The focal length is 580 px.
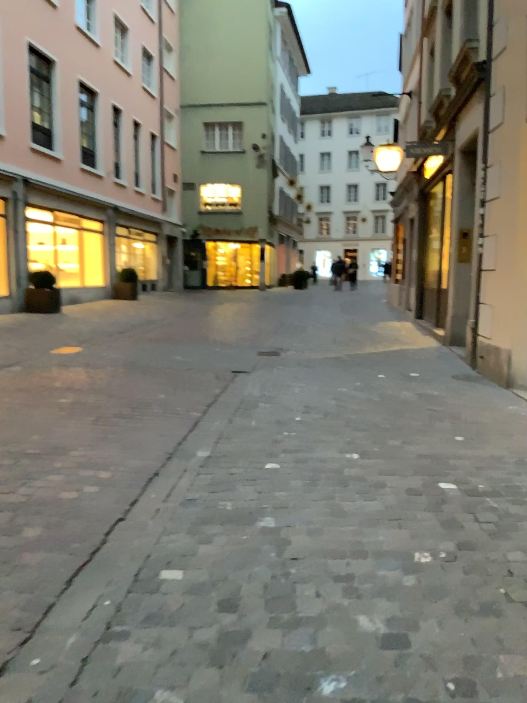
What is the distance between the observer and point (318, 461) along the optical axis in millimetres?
3705

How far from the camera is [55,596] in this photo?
2.22m

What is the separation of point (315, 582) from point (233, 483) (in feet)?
3.69

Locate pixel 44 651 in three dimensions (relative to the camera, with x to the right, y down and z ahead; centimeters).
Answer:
(-72, 101, 191)

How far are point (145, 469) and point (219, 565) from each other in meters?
1.24

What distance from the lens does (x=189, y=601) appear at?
2.19 metres

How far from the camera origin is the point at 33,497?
309 centimetres

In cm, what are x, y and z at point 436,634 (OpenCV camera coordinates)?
(58, 97, 196)

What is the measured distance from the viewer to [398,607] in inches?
83.3

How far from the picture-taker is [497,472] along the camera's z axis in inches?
135

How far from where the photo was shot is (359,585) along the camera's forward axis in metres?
2.28

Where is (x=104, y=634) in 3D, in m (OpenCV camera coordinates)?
(-0.54, 0.99, 2.00)

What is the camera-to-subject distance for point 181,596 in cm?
222

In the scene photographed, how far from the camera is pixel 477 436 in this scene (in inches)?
162

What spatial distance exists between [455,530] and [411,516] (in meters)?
0.23

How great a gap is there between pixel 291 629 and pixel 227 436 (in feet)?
7.46
